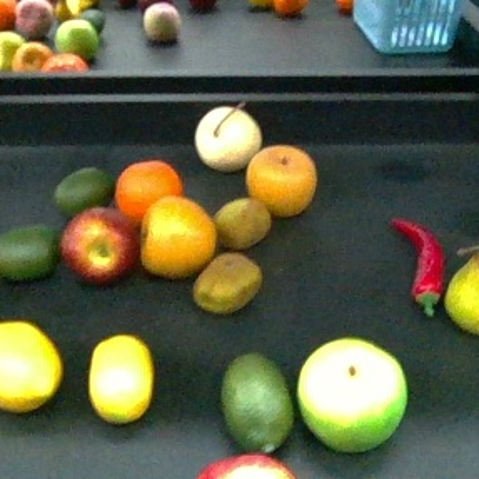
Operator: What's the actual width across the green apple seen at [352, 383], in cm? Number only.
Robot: 8.6
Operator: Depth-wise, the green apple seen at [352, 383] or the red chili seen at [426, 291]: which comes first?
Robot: green apple
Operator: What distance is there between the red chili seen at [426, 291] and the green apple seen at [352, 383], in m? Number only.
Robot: 0.189
